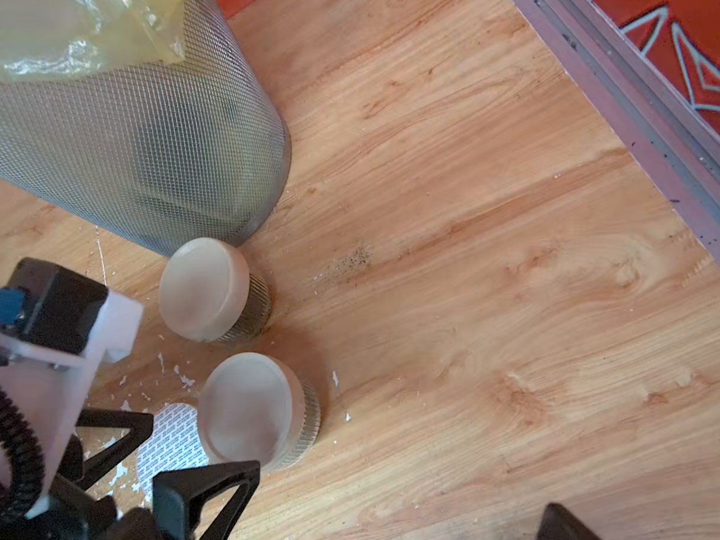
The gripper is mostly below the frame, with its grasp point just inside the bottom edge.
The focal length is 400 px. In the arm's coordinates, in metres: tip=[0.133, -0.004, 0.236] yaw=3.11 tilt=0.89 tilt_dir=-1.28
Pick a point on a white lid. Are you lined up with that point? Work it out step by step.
White lid: pixel (211, 312)
Where the gripper would land if it went straight down: (460, 484)
Gap right in the picture ≈ -0.182 m
Gap up in the picture ≈ 0.120 m
Picture right, in the arm's axes = (cos(yaw), sin(yaw)) = (cos(3.11), sin(3.11)) = (-1.000, 0.032)
Picture up, in the arm's axes = (-sin(yaw), cos(yaw)) = (-0.032, -1.000)
Move = gap right × picture right + gap up × picture up = -0.182 × (-1.000, 0.032) + 0.120 × (-0.032, -1.000) = (0.178, -0.126) m
Goal = tip + move = (0.133, -0.004) + (0.178, -0.126) = (0.311, -0.130) m
Length of the move = √(0.178² + (-0.126)²) = 0.218 m
Lined up (within 0.02 m)? 0.218 ≥ 0.02, so no
